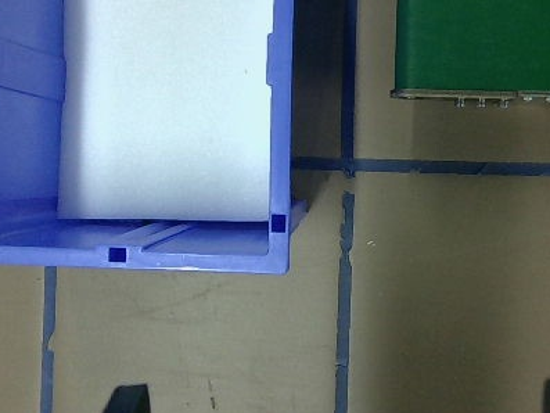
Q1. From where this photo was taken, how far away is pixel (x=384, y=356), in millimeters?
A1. Its depth is about 510mm.

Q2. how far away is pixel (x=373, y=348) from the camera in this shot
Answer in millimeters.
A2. Pixel (x=373, y=348) sits about 510mm away.

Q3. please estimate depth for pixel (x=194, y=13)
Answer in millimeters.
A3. Roughly 471mm from the viewpoint.

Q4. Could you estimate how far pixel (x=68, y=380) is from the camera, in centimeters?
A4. 54.3cm or so.

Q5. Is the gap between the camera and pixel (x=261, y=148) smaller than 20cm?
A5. No.

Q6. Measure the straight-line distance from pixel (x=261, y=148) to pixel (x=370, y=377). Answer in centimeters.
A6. ~20.1cm

